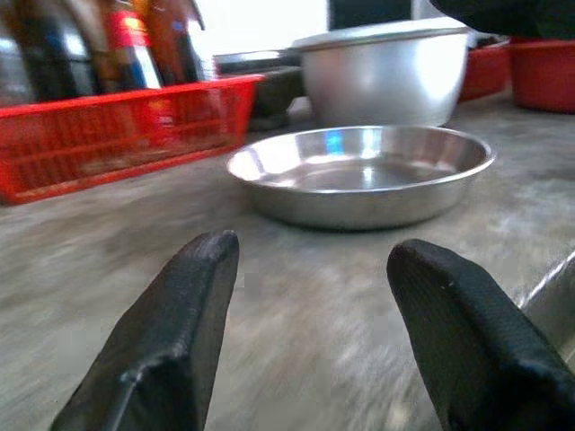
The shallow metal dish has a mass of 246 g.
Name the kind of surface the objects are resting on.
A grey, stone-like countertop
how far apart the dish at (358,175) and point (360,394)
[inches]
8.3 in.
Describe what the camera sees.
Two dark gripper fingers reach over a grey countertop towards a shallow, round metal dish. Behind it are a deeper metal pot or bowl and some red containers. On the left, a red plastic basket stands in front of several dark bottles.
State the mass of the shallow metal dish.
246 g
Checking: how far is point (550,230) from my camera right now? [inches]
8.1 in.
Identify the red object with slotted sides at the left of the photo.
It is a red plastic basket.
